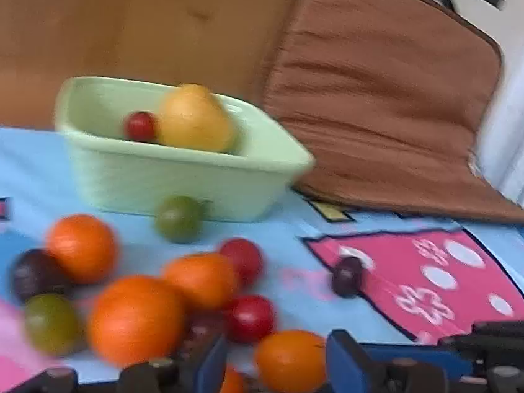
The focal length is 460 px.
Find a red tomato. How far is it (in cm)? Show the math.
Pixel: (250, 315)
Edge pixels: (250, 296), (252, 342)
Apparent size = √((252 - 250)² + (342 - 296)²) = 46 px
Real size ≈ 2.2 cm
Depth = focal length × real size / apparent size = 460 × 2.2 / 46 = 22.0 cm
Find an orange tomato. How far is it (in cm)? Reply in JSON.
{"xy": [288, 357], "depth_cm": 19.6}
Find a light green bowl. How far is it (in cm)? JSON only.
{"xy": [123, 175], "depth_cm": 25.8}
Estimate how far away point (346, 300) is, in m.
0.28
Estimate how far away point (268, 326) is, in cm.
21.7
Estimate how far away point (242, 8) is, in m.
0.42
